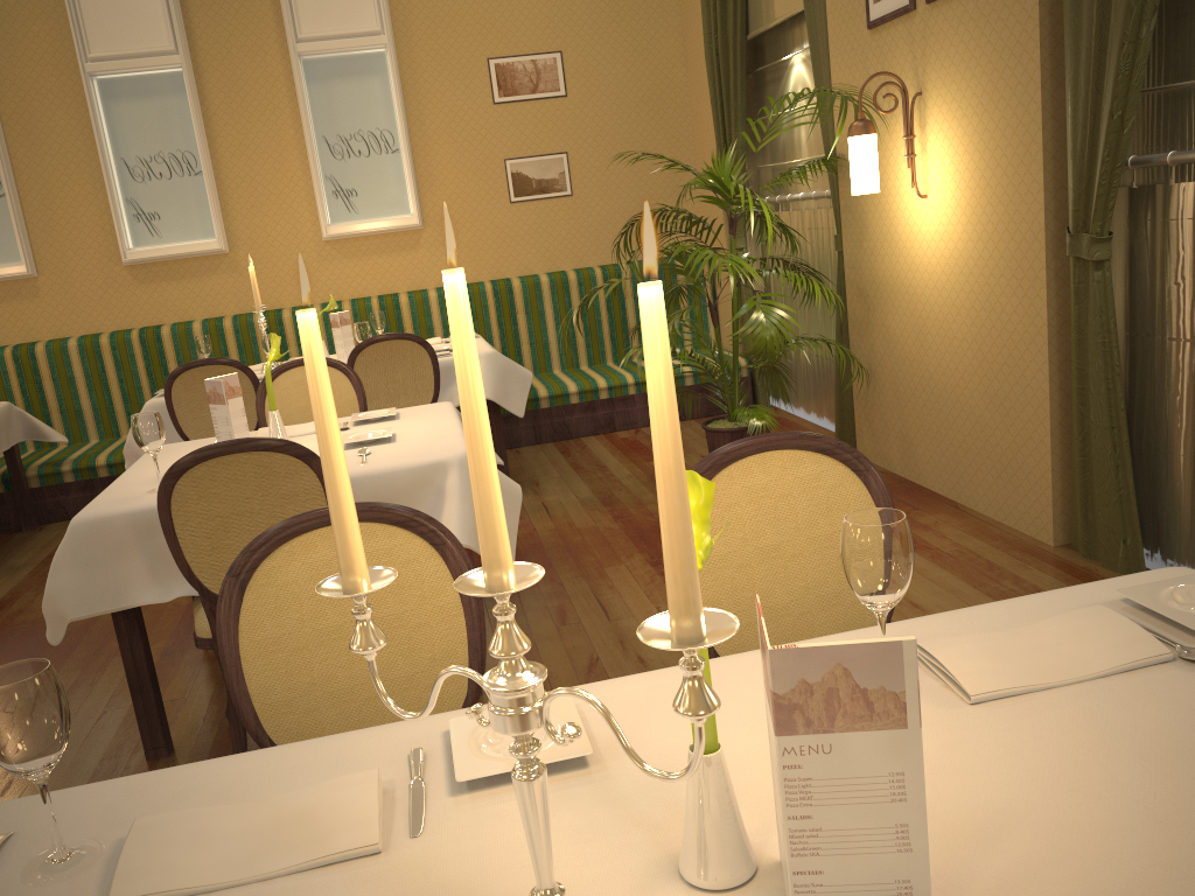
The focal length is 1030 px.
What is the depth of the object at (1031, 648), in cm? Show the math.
Endpoints: (936, 675), (1147, 631)
Physical span ~ 27.6 cm
Apparent span = sqrt((1147 - 936)**2 + (675 - 631)**2) = 216 px
Distance = focal length * physical span / apparent span = 1030 * 27.6 / 216 = 131.6 cm
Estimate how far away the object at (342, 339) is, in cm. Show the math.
Endpoints: (338, 311), (346, 361)
Physical span ~ 27.9 cm
Apparent span = sqrt((346 - 338)**2 + (361 - 311)**2) = 51 px
Distance = focal length * physical span / apparent span = 1030 * 27.9 / 51 = 563.5 cm
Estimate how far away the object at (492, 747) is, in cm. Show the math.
Endpoints: (451, 750), (582, 722)
Physical span ~ 16.3 cm
Apparent span = sqrt((582 - 451)**2 + (750 - 722)**2) = 134 px
Distance = focal length * physical span / apparent span = 1030 * 16.3 / 134 = 125.3 cm
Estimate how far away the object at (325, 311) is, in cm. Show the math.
Endpoints: (333, 295), (324, 345)
Physical span ~ 28.6 cm
Apparent span = sqrt((333 - 324)**2 + (345 - 295)**2) = 51 px
Distance = focal length * physical span / apparent span = 1030 * 28.6 / 51 = 577.6 cm
